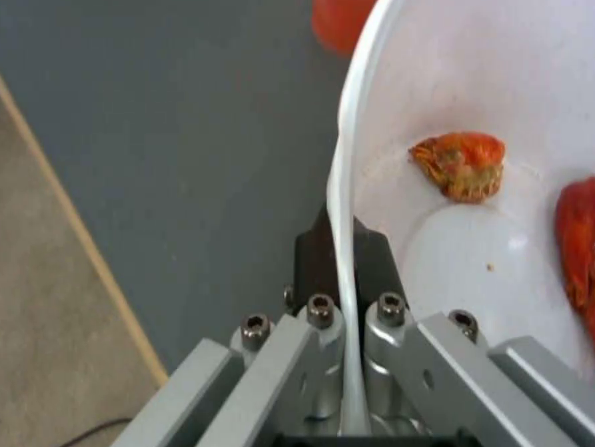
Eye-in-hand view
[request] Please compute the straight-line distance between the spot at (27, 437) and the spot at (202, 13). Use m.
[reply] Around 0.976m, point to point.
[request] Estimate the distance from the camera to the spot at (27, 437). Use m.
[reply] Approximately 0.817m.
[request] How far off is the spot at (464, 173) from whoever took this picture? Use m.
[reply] The depth is 0.188m.
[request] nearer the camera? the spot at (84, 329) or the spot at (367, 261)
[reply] The spot at (367, 261), I think.
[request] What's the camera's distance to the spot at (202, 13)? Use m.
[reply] It's 0.246m away.
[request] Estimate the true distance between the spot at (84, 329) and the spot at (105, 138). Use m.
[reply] approx 0.892m
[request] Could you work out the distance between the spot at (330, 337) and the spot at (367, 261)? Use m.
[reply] Somewhere around 0.031m.
